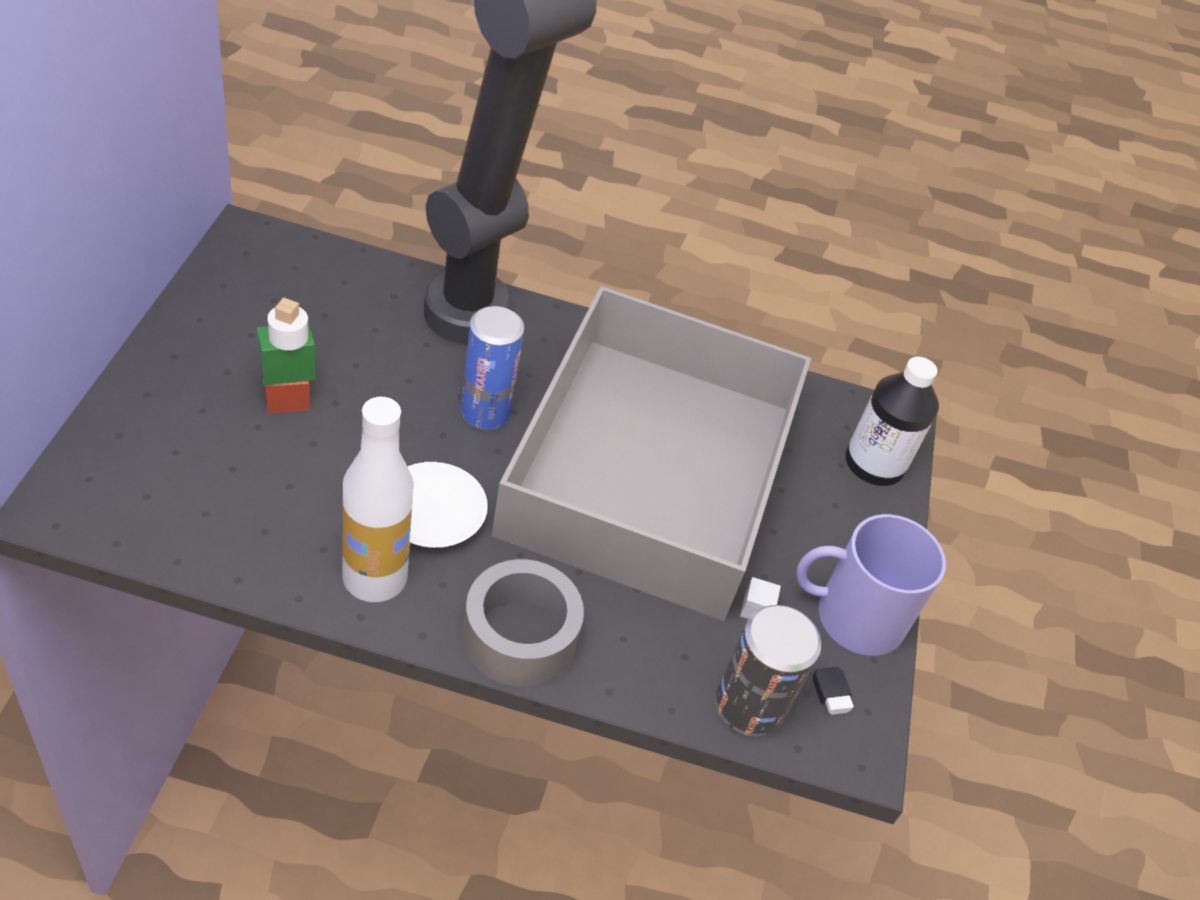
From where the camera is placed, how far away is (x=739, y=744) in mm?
1127

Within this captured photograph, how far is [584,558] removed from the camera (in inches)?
47.71

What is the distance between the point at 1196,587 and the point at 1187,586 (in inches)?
0.74

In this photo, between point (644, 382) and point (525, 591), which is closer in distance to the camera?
point (525, 591)

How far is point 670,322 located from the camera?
4.500 feet

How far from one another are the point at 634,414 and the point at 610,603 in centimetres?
24.8

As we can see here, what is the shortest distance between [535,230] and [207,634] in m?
1.318

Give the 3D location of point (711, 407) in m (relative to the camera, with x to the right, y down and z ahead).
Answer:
(0.123, -0.047, 1.391)

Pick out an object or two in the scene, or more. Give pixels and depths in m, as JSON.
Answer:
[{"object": "bottle", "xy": [894, 424], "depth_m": 1.289}]

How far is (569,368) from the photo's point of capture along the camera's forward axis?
52.10 inches

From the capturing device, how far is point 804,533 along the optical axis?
1299 millimetres

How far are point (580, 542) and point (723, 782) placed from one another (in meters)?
0.977

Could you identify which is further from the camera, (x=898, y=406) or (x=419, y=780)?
(x=419, y=780)

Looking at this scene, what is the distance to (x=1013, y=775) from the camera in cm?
212.8

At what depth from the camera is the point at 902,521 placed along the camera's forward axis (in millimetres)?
1190

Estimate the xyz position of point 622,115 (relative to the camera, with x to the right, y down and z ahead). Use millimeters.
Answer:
(57, -852, 3206)

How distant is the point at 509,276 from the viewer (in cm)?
274.4

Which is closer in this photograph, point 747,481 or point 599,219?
point 747,481
